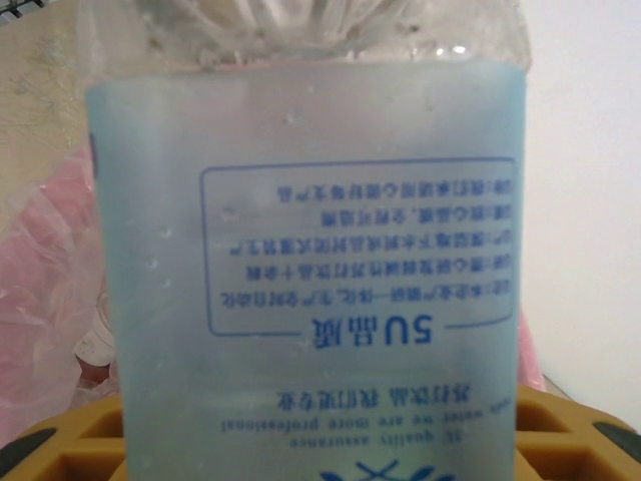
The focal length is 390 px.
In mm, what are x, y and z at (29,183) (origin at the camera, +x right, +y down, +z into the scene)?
(-255, -48, 343)

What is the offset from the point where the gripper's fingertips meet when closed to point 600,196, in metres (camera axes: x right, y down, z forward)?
(0.308, -0.079, 0.326)

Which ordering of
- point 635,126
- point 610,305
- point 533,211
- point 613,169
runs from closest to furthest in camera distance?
point 635,126, point 613,169, point 533,211, point 610,305

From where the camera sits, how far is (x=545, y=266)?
20.40 inches

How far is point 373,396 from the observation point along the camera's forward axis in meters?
0.048

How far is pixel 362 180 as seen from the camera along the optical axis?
4.8 cm

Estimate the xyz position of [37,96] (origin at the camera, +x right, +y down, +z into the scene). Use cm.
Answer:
(-26.8, -13.6, 37.1)

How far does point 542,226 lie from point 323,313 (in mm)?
512

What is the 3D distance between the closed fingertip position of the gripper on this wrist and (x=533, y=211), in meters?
0.461

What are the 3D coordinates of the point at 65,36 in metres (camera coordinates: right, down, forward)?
(-0.265, -0.212, 0.407)

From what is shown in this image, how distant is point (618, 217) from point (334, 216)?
0.506 m

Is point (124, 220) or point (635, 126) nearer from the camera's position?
point (124, 220)

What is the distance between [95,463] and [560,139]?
46.0 centimetres

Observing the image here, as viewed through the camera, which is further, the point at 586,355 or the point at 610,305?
the point at 586,355

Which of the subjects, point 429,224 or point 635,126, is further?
point 635,126

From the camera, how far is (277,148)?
4.7cm

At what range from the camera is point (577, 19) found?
0.322 m

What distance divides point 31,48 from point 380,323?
48.7cm

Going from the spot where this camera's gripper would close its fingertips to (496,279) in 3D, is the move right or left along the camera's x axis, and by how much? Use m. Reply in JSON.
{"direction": "right", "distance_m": 0.022}

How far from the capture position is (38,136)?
36.0 centimetres

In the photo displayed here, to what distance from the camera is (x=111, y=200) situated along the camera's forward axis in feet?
0.162

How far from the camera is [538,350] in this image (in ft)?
2.129

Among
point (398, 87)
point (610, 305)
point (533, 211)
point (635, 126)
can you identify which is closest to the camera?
point (398, 87)

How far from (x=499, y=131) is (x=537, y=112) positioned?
40.7 cm

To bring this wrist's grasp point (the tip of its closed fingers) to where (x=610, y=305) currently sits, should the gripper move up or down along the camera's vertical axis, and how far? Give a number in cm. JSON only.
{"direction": "down", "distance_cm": 5.6}

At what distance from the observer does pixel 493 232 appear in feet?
0.160

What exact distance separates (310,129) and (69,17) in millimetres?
508
